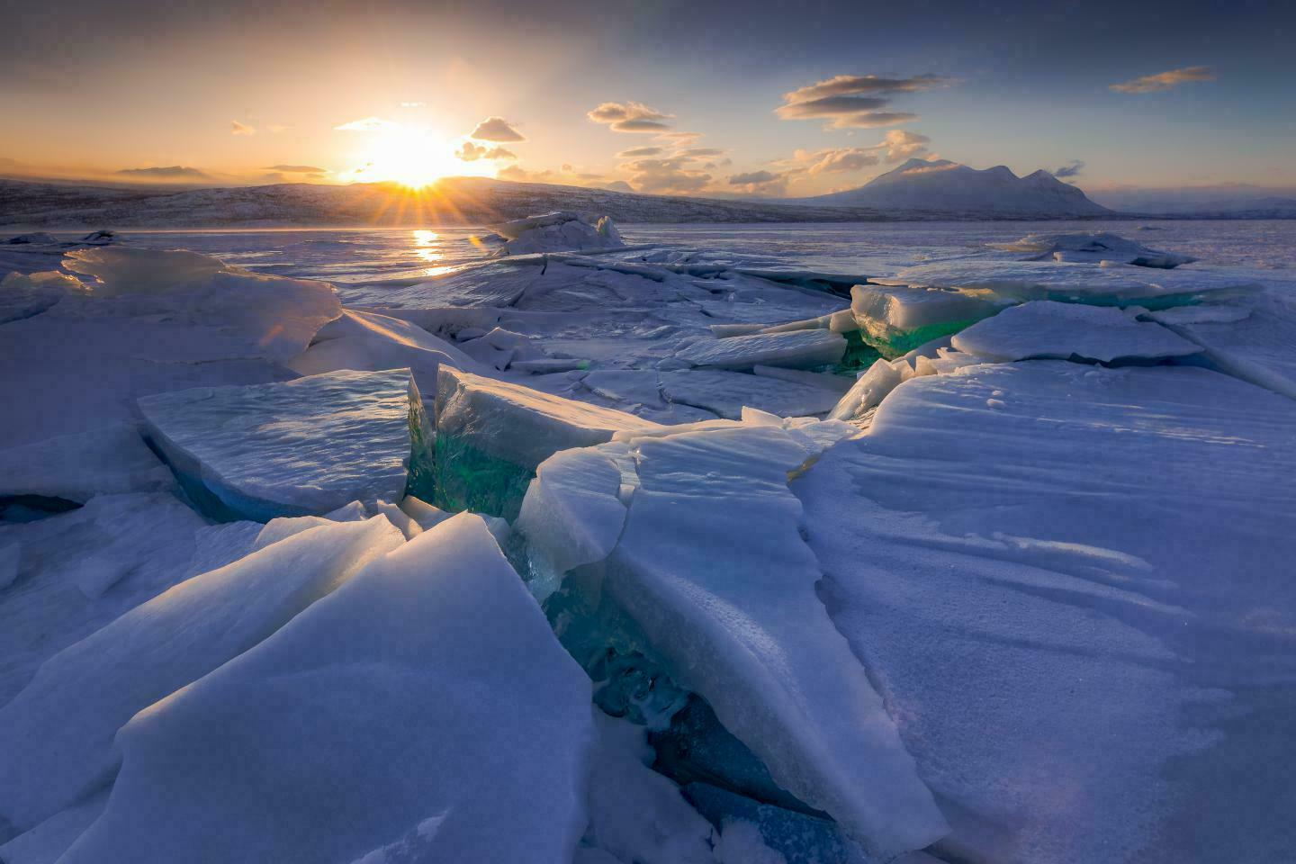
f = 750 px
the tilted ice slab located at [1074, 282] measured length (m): 2.406
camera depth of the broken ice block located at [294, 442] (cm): 327.3
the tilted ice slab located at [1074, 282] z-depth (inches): 185.5
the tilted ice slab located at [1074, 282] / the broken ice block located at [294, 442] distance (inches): 179.1
